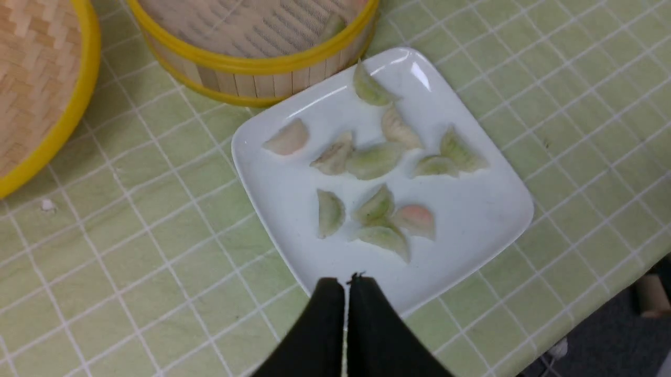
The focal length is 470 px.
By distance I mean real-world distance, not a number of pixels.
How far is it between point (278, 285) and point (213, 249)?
69 millimetres

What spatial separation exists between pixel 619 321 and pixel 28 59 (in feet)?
4.437

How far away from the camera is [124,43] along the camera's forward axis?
50.4 centimetres

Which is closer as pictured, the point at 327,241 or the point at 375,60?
the point at 327,241

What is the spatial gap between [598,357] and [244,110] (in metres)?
1.133

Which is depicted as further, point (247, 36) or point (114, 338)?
point (247, 36)

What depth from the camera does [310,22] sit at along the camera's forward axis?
49.8 centimetres

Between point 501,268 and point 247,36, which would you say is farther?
point 247,36

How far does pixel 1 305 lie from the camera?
0.406m

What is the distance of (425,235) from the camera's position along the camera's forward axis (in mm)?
451

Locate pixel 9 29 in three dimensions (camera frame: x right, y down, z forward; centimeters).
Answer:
(-32.2, -16.3, 46.3)

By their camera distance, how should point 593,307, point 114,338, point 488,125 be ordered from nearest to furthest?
1. point 114,338
2. point 593,307
3. point 488,125

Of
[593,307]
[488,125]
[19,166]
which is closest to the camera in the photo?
[19,166]

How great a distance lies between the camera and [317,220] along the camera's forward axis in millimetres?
449

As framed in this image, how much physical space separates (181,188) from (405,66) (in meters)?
0.261

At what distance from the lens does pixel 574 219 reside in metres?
0.478

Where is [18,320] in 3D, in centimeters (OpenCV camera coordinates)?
(-27.1, 10.7, 40.3)

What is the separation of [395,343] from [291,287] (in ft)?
1.170

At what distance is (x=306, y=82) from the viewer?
47.3 cm

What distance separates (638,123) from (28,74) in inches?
24.60

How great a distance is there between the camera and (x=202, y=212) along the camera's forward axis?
0.448 meters

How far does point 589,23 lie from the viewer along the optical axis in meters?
0.560

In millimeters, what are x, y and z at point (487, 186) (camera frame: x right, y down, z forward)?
(149, -8, 473)
